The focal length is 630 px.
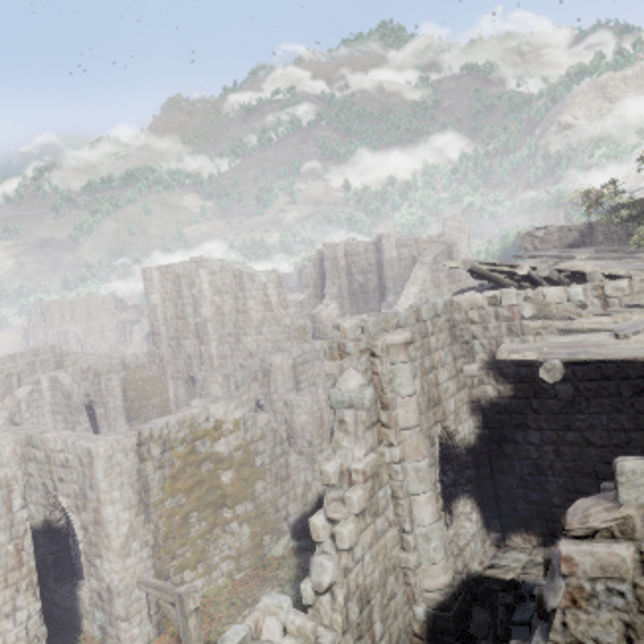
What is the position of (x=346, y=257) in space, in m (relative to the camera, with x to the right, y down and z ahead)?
(1.65, -4.84, 47.05)

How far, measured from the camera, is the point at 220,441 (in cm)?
2175

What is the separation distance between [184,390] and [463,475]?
3102 cm

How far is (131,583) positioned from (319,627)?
32.5 feet

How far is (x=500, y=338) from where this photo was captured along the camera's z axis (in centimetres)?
1772

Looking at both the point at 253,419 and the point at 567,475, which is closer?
the point at 567,475

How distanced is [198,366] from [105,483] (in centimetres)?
2619

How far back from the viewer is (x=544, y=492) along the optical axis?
1784cm

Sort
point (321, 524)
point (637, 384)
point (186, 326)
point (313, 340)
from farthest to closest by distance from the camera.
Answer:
point (186, 326), point (313, 340), point (637, 384), point (321, 524)

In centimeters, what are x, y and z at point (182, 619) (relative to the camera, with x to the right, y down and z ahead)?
(-246, 511, 1118)

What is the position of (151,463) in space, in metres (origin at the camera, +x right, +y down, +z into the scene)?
(-5.38, 4.35, 19.61)

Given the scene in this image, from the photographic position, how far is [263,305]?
39947mm

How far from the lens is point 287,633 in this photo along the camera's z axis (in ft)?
35.4

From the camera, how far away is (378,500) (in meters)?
12.8

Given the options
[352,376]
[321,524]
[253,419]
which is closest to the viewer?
[321,524]

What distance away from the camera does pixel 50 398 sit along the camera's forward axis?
122 feet

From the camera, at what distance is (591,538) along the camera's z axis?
7.62 m

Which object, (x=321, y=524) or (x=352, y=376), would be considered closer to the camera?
(x=321, y=524)

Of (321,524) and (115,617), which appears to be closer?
(321,524)

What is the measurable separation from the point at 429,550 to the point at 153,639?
1022 cm

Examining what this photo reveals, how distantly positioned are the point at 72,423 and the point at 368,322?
93.2 feet

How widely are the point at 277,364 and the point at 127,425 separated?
1458 centimetres

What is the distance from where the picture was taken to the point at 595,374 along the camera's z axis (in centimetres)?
1676
